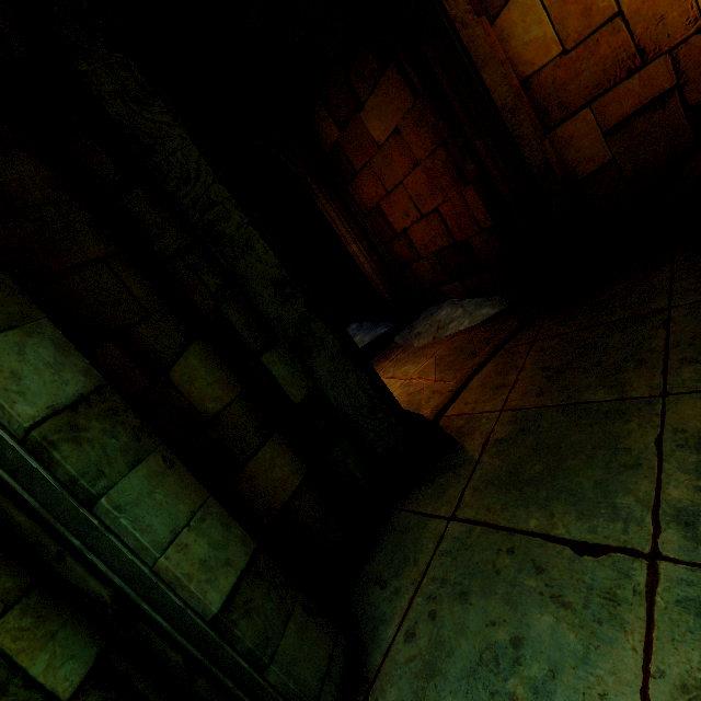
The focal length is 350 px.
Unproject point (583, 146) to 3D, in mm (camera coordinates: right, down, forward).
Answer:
(2651, -2327, 3992)

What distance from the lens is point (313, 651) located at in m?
1.81

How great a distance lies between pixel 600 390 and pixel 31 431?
331 cm

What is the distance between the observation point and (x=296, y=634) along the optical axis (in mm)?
1771

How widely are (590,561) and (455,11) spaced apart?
4707 mm

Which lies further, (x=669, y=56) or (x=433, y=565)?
(x=669, y=56)

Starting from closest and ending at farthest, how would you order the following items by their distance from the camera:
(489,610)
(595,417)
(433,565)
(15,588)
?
(15,588), (489,610), (433,565), (595,417)

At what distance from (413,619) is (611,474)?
140 centimetres

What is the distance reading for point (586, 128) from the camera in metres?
3.94

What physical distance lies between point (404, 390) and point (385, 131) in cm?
380

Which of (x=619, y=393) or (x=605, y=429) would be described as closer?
(x=605, y=429)

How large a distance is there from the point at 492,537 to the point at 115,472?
6.75 feet

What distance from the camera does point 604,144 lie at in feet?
13.0

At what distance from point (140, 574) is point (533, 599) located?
182 centimetres

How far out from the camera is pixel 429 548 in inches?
92.1

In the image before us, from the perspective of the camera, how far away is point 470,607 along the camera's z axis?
1864mm

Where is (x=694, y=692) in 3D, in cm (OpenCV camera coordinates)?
(117, 116, 119)

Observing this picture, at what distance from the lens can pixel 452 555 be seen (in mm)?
2186

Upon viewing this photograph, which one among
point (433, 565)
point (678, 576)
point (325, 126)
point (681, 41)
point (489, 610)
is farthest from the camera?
point (325, 126)

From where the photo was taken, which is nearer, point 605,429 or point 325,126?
point 605,429

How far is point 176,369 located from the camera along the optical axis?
7.55ft

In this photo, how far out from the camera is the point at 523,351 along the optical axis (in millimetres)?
3740

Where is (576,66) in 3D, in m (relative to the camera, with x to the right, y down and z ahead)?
(2.44, -3.06, 3.78)
